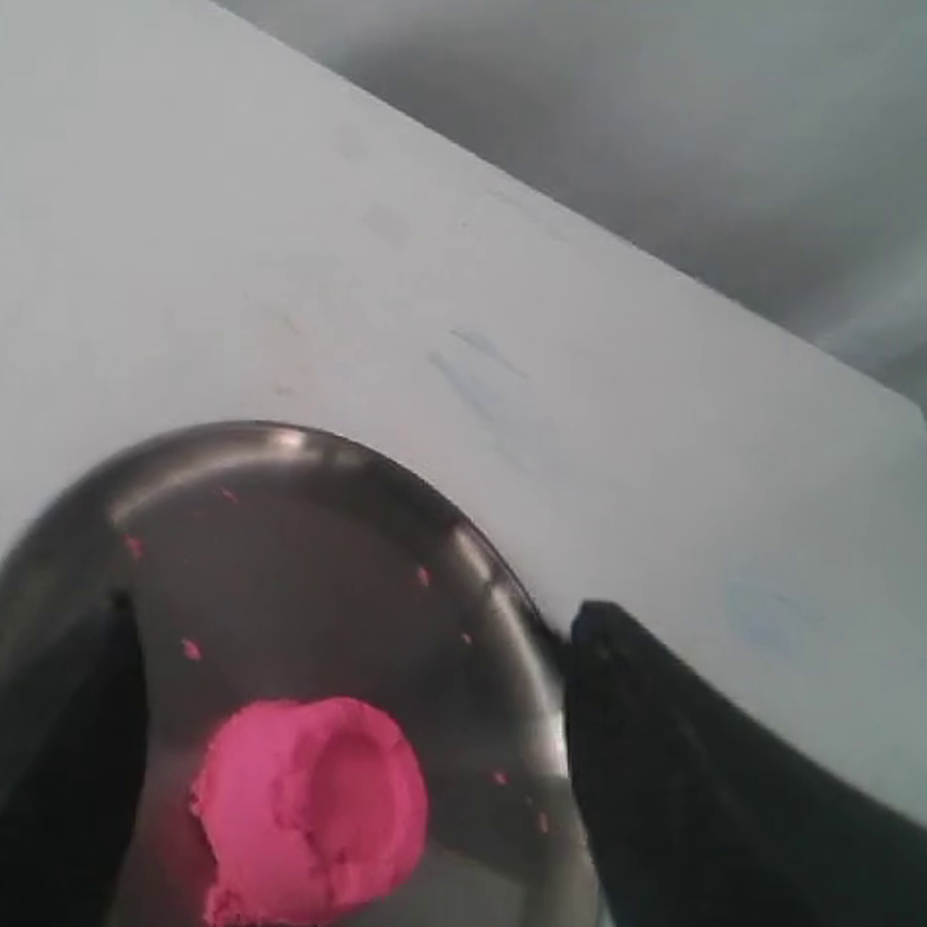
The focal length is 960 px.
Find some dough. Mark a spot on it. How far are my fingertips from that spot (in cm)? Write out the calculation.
Where the fingertips would meet: pixel (360, 669), depth ≈ 12.0 cm
Dough: pixel (313, 806), depth ≈ 29.9 cm
Ahead = object depth - fingertip depth = 29.9 - 12.0 = 17.9 cm
Right of the fingertips ≈ -1.2 cm
Down from the fingertips ≈ 8.9 cm
Distance = √(ahead² + right² + down²) = √(17.9² + (-1.2)² + 8.9²) = 20.0 cm
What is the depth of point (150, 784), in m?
0.31
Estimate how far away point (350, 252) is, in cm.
52.9
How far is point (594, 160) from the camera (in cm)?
74.4
